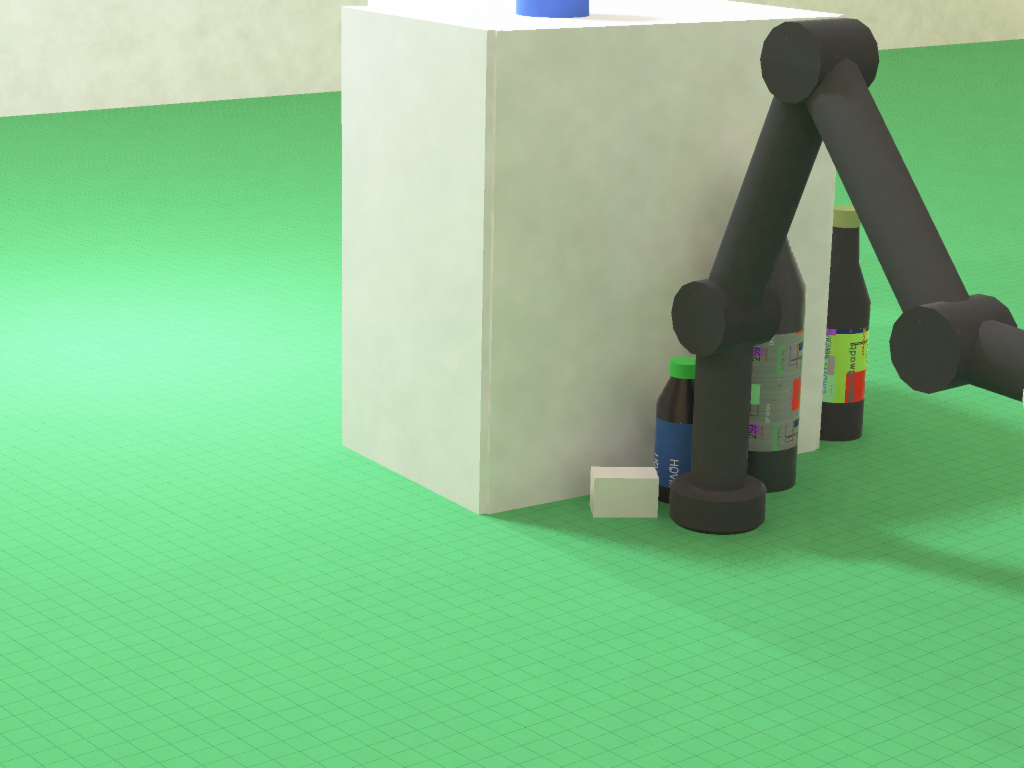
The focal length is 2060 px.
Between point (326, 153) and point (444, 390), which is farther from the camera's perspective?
point (326, 153)

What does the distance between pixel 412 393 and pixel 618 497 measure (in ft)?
0.719

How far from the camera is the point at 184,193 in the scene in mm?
3366

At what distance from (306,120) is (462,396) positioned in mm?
2506

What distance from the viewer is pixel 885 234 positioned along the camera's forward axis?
5.046ft

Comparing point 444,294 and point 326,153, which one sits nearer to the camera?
point 444,294

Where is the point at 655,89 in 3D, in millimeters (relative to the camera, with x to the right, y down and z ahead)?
(127, -260, 1815)

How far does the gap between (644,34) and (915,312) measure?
43.6 centimetres

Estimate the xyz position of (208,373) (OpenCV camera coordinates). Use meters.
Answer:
(-0.334, -0.012, 2.266)

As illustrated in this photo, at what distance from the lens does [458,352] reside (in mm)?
1811

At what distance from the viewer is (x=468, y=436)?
1.815 m

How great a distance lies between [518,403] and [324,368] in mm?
534

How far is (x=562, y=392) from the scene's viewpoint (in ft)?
6.018

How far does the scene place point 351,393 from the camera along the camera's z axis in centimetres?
198.4

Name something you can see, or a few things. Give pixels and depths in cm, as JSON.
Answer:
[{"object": "bottle", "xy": [845, 333], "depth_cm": 203.0}]

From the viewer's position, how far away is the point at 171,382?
7.305 feet

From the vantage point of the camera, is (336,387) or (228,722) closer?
(228,722)

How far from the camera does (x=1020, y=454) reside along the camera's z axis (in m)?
2.029
